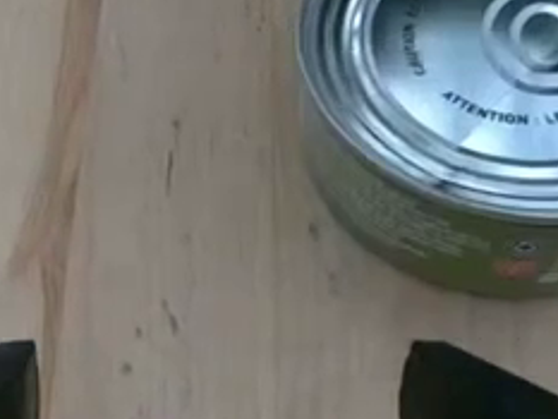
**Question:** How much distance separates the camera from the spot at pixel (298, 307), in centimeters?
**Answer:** The spot at pixel (298, 307) sits about 16.2 cm away.

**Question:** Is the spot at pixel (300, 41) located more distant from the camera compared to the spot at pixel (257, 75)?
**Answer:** No

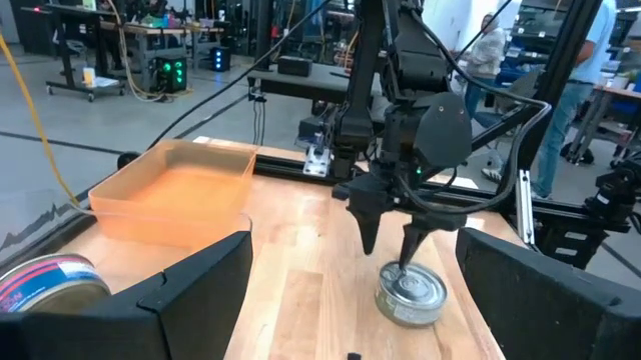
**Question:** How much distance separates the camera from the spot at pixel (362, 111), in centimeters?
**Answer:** The spot at pixel (362, 111) sits about 62.3 cm away.

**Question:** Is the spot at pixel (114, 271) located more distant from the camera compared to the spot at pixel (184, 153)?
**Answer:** No

